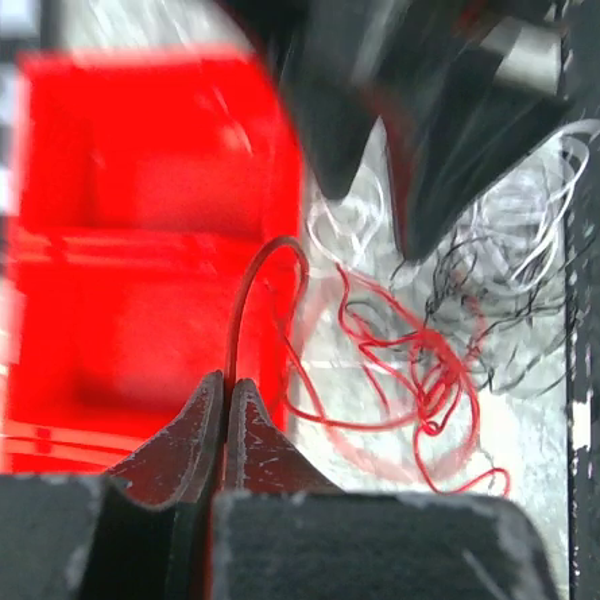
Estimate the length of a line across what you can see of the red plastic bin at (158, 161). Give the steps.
True size: about 15.2 cm
Edge pixels: (7, 255), (242, 268)
Size in the image = sqrt((242 - 7)^2 + (268 - 255)^2) = 235 px
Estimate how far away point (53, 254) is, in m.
0.331
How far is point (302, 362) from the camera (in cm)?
37.6
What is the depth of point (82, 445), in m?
0.324
